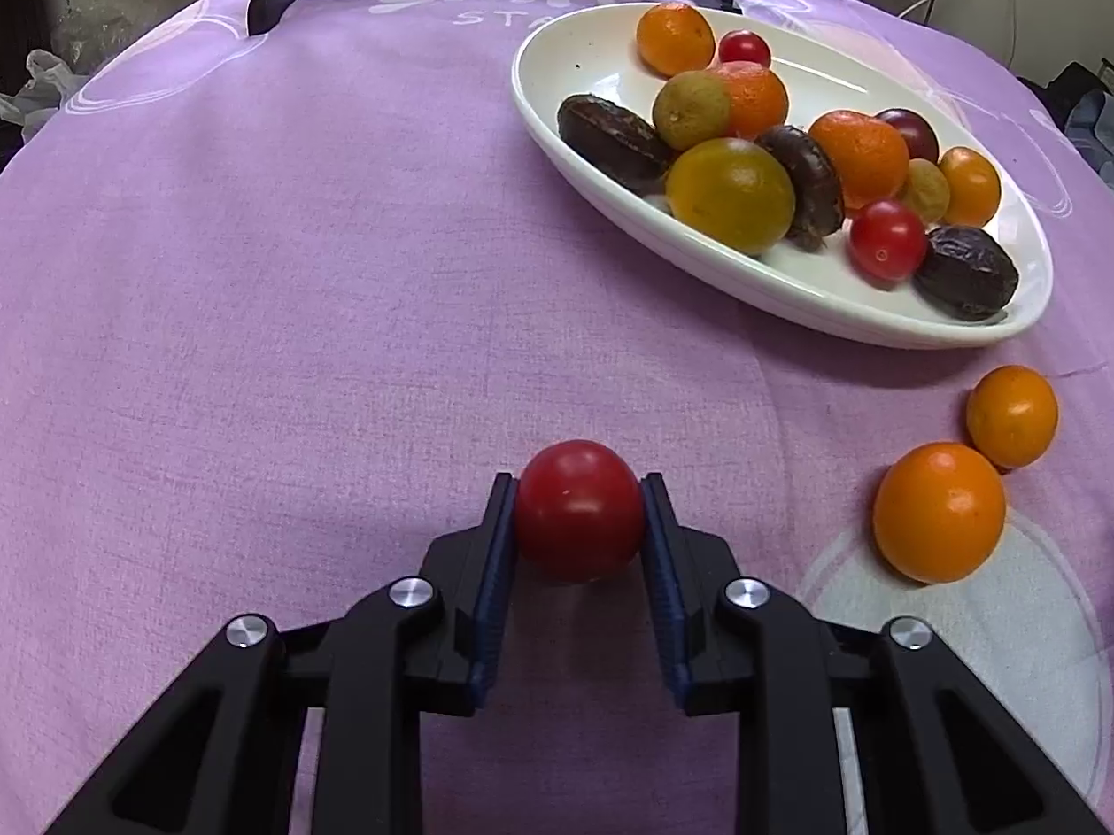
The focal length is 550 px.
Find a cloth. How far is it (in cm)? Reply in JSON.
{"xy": [203, 371], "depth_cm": 13.4}
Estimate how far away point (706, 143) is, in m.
0.157
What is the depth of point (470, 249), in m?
0.174
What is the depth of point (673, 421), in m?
0.145
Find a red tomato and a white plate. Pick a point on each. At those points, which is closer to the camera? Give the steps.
Red tomato: at (576, 495), depth ~ 10.3 cm
White plate: at (582, 51), depth ~ 24.0 cm
Depths: 10.3 < 24.0
Closer to the camera: red tomato
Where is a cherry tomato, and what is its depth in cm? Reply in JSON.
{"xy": [739, 43], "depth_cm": 25.6}
